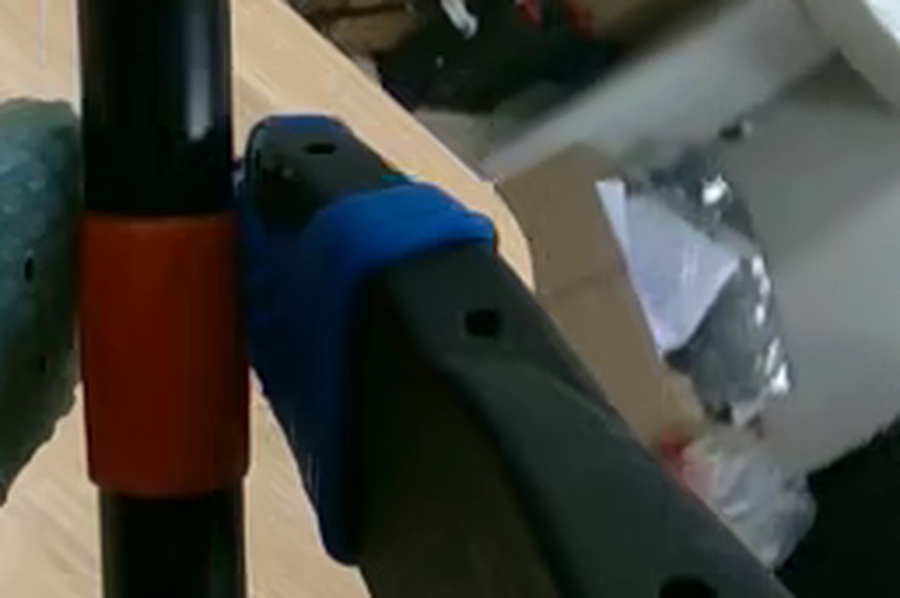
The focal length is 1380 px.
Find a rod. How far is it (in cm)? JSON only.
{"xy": [166, 372], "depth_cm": 10.6}
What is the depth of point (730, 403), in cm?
234.7
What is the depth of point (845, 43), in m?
2.14
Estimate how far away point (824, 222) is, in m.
2.49
